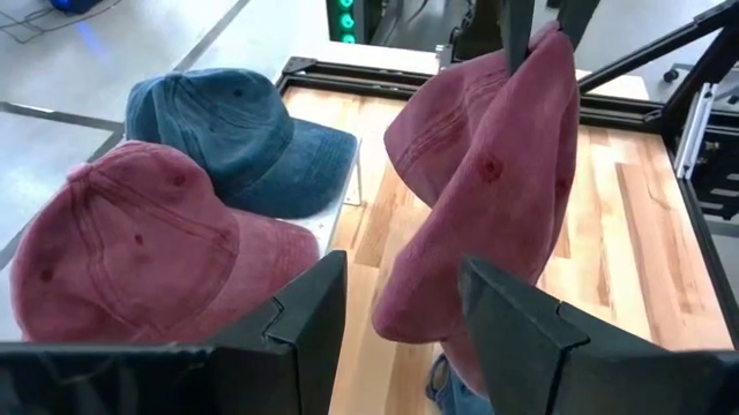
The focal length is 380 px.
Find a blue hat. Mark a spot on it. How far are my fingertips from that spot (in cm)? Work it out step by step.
Where the fingertips would meet: pixel (406, 276), depth ≈ 11.0 cm
Blue hat: pixel (275, 159), depth ≈ 41.4 cm
Forward = object depth - fingertip depth = 41.4 - 11.0 = 30.4 cm
Right of the fingertips ≈ -11.7 cm
Down from the fingertips ≈ -7.6 cm
Total distance = √(forward² + right² + down²) = √(30.4² + (-11.7)² + (-7.6)²) = 33.4 cm
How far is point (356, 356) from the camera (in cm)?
45.9
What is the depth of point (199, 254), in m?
0.303
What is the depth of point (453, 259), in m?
0.151
